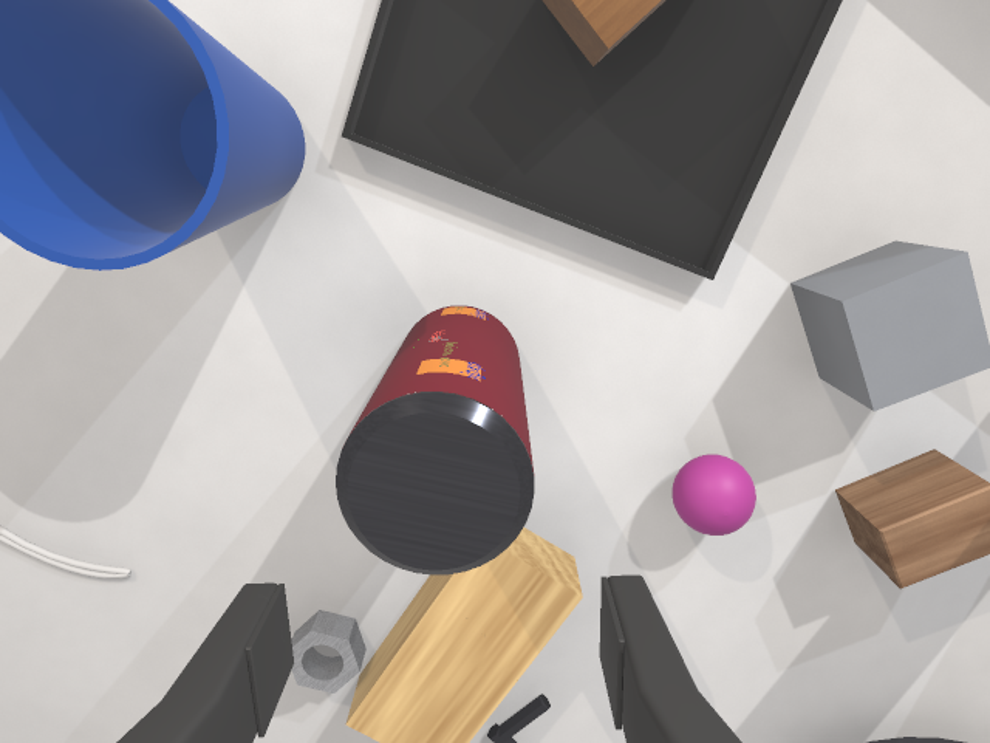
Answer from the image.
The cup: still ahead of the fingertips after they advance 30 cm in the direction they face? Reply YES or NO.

NO

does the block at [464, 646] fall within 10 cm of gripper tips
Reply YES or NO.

NO

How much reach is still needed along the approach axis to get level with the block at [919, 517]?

14.3 cm

